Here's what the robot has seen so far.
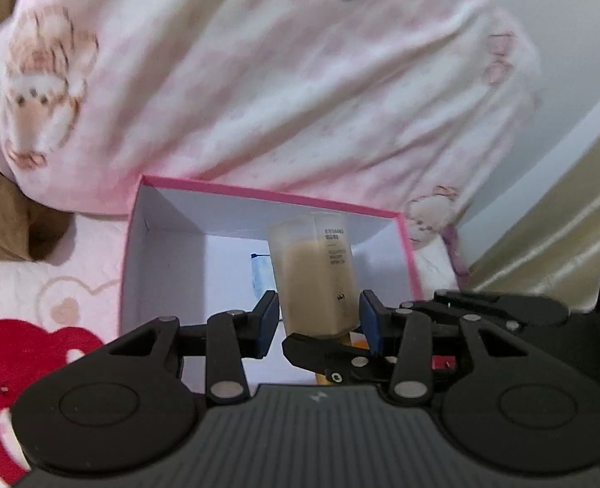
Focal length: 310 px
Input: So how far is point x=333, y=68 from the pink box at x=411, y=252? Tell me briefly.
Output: About 211mm, straight-line.
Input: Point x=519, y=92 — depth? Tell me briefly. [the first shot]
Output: 291mm.
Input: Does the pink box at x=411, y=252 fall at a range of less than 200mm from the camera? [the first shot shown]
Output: No
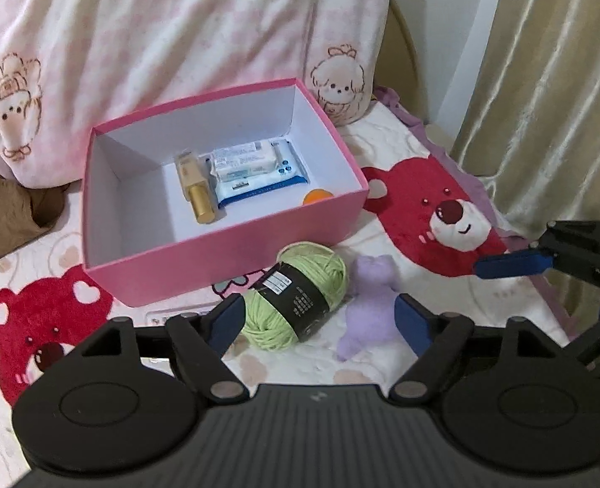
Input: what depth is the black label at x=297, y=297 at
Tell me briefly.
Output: 280mm from the camera.
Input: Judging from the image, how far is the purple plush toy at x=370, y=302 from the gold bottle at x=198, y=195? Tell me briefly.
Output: About 239mm, straight-line.
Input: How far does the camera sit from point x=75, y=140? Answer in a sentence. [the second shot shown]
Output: I'd say 313mm.
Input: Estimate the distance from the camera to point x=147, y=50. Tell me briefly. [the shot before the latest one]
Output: Estimated at 176mm.
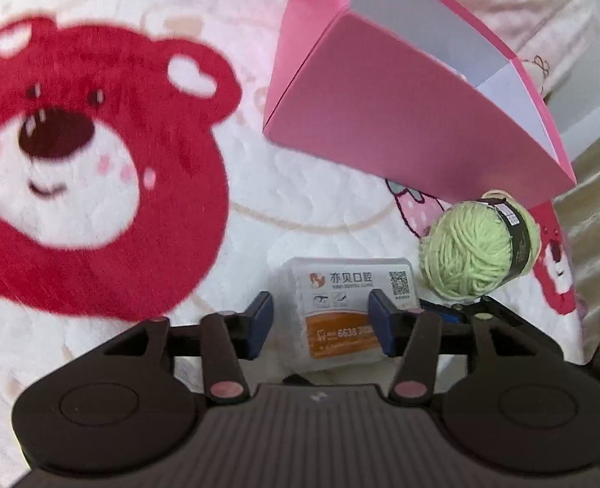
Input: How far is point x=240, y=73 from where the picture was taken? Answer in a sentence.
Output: I'd say 208mm.
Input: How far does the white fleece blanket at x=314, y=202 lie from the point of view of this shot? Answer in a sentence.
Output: The camera is 203mm from the white fleece blanket at x=314, y=202.
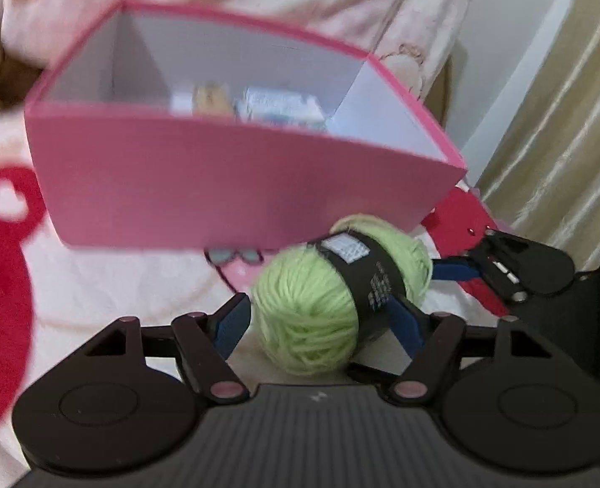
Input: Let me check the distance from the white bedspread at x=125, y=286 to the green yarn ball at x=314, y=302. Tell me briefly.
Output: ~121mm
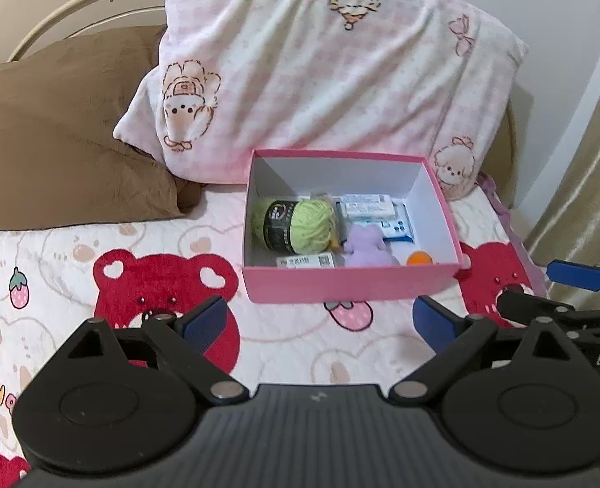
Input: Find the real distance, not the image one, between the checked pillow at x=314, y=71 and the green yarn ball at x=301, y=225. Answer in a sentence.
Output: They're about 228mm apart.
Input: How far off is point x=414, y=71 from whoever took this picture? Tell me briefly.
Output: 414mm or so.
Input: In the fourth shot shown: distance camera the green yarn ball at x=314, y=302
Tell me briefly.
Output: Maybe 146mm.
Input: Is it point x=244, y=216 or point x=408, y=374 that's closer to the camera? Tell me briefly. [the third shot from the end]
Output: point x=408, y=374
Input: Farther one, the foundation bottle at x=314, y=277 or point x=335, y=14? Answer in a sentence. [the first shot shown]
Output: That's point x=335, y=14.
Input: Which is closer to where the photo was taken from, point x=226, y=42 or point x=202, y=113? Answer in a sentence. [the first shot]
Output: Point x=226, y=42 sits closer.
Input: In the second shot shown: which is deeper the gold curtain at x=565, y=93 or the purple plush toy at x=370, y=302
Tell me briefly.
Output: The gold curtain.
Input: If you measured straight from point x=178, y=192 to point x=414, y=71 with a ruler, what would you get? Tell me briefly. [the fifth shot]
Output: Somewhere around 433mm.
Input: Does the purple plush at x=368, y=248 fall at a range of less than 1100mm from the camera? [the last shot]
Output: Yes
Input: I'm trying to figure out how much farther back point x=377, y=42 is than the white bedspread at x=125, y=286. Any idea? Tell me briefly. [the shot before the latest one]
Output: About 157mm further away.
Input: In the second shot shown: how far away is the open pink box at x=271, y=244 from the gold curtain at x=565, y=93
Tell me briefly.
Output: About 665mm.
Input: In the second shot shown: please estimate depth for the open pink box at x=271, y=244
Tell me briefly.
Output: About 318mm.
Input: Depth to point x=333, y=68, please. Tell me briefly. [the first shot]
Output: Looks like 242mm.
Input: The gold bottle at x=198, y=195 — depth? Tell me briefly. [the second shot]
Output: Roughly 373mm.
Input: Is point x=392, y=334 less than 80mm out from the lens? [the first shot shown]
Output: No
